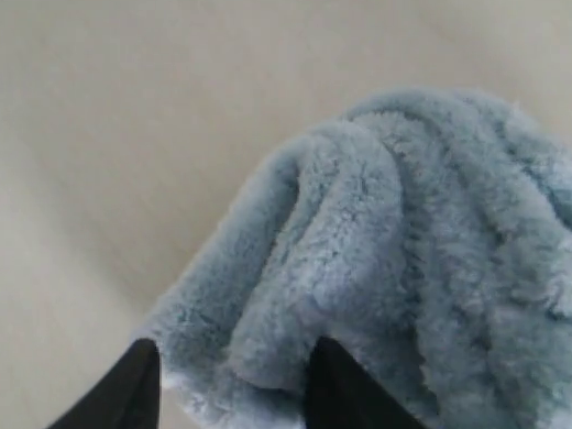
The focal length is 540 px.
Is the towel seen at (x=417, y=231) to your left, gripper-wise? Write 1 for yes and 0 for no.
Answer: 0
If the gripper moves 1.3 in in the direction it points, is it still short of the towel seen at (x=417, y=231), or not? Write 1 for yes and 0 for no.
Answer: 0
